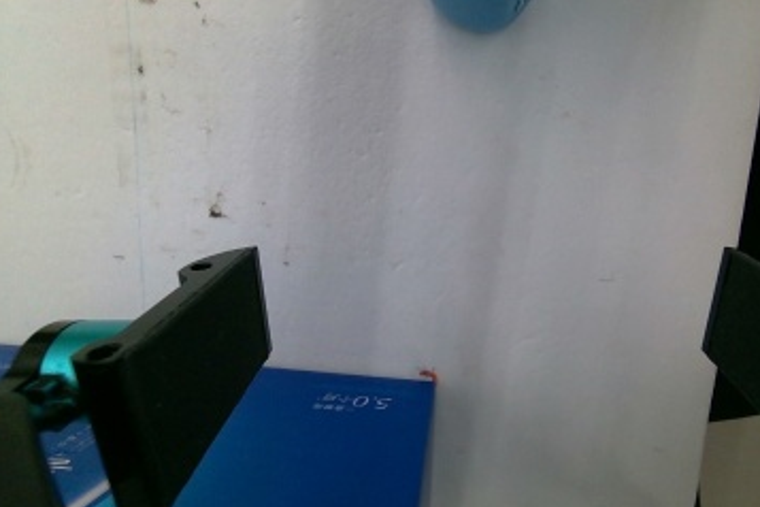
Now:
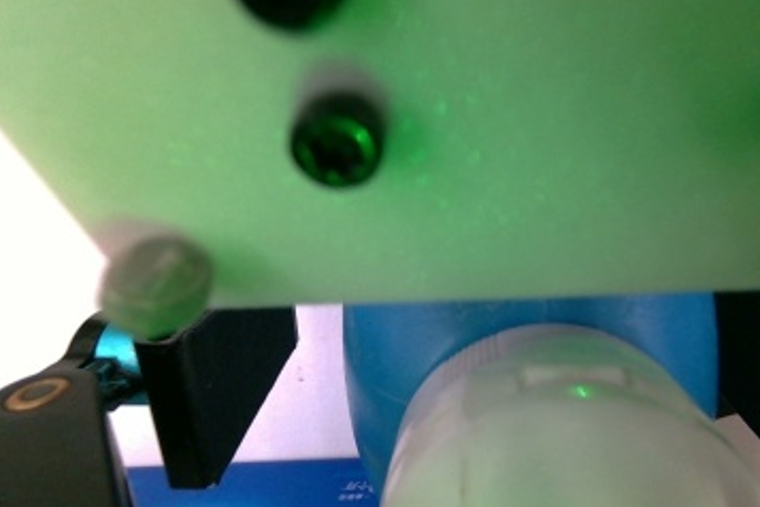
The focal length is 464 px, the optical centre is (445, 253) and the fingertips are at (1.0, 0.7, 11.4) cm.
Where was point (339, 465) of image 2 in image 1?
[316, 377]
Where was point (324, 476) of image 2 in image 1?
[295, 384]
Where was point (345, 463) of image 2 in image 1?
[324, 376]
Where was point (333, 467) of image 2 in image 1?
[307, 377]
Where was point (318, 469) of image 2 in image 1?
[288, 378]
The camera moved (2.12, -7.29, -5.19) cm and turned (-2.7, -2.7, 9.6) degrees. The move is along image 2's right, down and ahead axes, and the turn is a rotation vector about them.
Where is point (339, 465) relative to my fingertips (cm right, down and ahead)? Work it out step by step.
In image 1: (316, 377)
Lens distortion: small
Corrected for the turn = (316, 377) rotated by (2.7, 2.7, -9.6) degrees = (361, 370)
Disparity in y = 370 - 465 = -95 px
Pixels from centre = 370 - 253 = 117 px
Depth = (focal length × move down - pixels from centre × move ahead) / disparity = (464 × (-7.29) - 117 × (-5.19)) / (-95) = (-3382.56 - (-607.23)) / (-95) = -2775.33 / (-95) = 29.2 cm
Right of the camera = (x - centre x) × depth / focal length = (339 - 445) × 29.2 / 464 = -6.7 cm
Down from the camera = (y - centre y) × depth / focal length = (465 - 253) × 29.2 / 464 = 13.3 cm
From the fingertips = (right, down, depth) - fingertips = (-6.7, 13.3, 29.2) - (1.0, 0.7, 11.4) = (-7.7, 12.6, 17.8) cm
Between the fingers? no
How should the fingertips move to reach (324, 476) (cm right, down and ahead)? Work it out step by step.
In image 1: (295, 384)
Lens distortion: small
Corrected for the turn = (295, 384) rotated by (2.7, 2.7, -9.6) degrees = (342, 380)
Disparity in y = 380 - 476 = -96 px
Pixels from centre = 380 - 253 = 127 px
Depth = (focal length × move down - pixels from centre × move ahead) / disparity = (464 × (-7.29) - 127 × (-5.19)) / (-96) = (-3382.56 - (-659.13)) / (-96) = -2723.43 / (-96) = 28.4 cm
Right of the camera = (x - centre x) × depth / focal length = (324 - 445) × 28.4 / 464 = -7.4 cm
Down from the camera = (y - centre y) × depth / focal length = (476 - 253) × 28.4 / 464 = 13.6 cm
From the fingertips = (right, down, depth) - fingertips = (-7.4, 13.6, 28.4) - (1.0, 0.7, 11.4) = (-8.4, 12.9, 17.0) cm
Between the fingers? no
